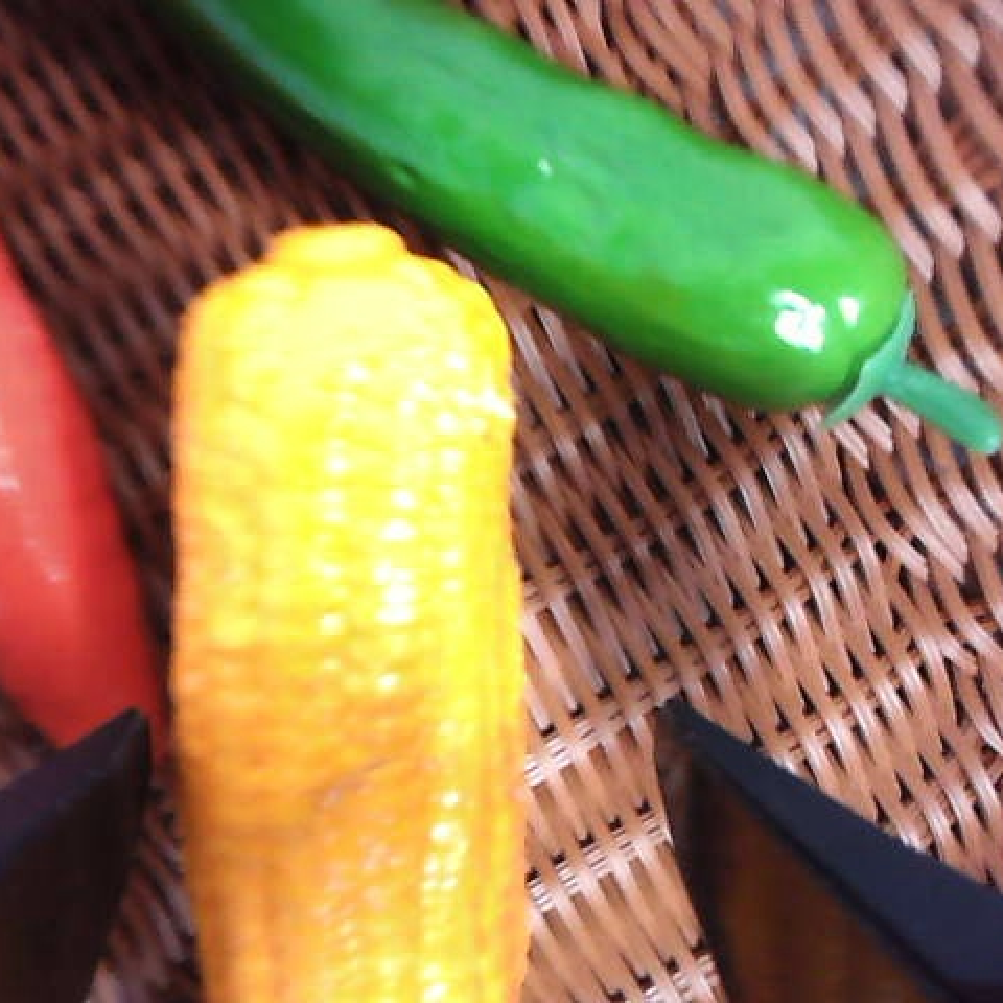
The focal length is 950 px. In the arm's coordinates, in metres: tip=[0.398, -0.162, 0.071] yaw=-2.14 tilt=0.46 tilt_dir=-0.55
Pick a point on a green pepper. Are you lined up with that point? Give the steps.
Green pepper: at (598, 189)
Spot straight below the gripper: (414, 730)
Offset right in the image: about 0.028 m
Offset up in the image: about 0.076 m
Image right, in the arm's axes = (cos(yaw), sin(yaw)) = (cos(-2.14), sin(-2.14)) = (-0.539, -0.842)
Image up, in the arm's axes = (-sin(yaw), cos(yaw)) = (0.842, -0.539)
Move = offset right * image right + offset up * image up = 0.028 * (-0.539, -0.842) + 0.076 * (0.842, -0.539) = (0.049, -0.065) m
New position = tip + move = (0.398, -0.162) + (0.049, -0.065) = (0.447, -0.227) m
Length of the move = sqrt(0.049^2 + (-0.065)^2) = 0.081 m
Lined up (within 0.02 m)? 0.081 >= 0.02, so no
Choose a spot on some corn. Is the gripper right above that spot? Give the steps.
Corn: at (347, 627)
Spot straight below the gripper: (414, 730)
Offset right in the image: about -0.007 m
Offset up in the image: about 0.015 m
Image right, in the arm's axes = (cos(yaw), sin(yaw)) = (cos(-2.14), sin(-2.14)) = (-0.539, -0.842)
Image up, in the arm's axes = (-sin(yaw), cos(yaw)) = (0.842, -0.539)
Move = offset right * image right + offset up * image up = -0.007 * (-0.539, -0.842) + 0.015 * (0.842, -0.539) = (0.016, -0.002) m
New position = tip + move = (0.398, -0.162) + (0.016, -0.002) = (0.414, -0.164) m
Length of the move = sqrt(0.016^2 + (-0.002)^2) = 0.016 m
Lined up (within 0.02 m)? 0.016 < 0.02, so yes
